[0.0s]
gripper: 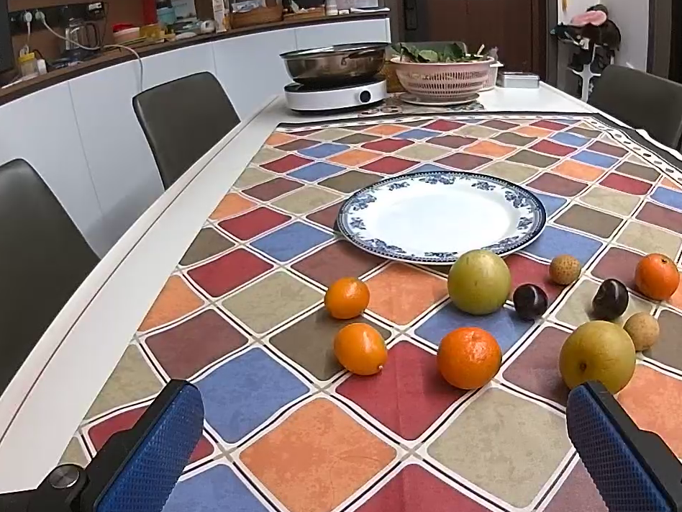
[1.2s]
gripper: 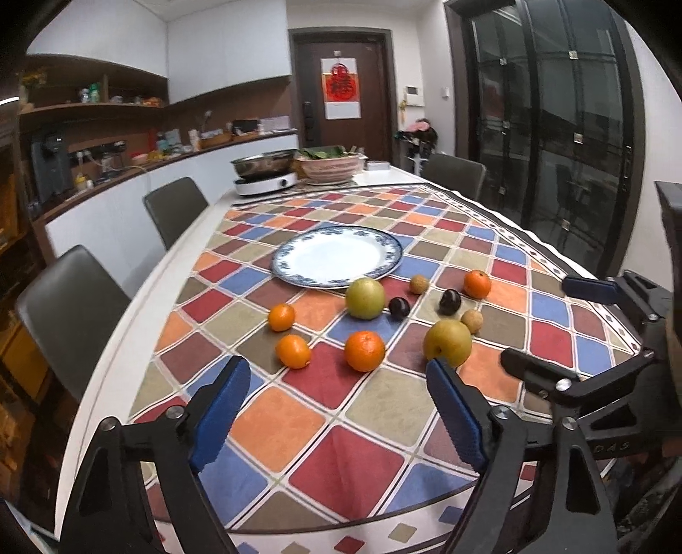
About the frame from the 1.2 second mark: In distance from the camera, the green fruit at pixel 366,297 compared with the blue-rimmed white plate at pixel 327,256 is closer.
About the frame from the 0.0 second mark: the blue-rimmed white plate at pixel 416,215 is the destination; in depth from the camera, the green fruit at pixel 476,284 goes farther
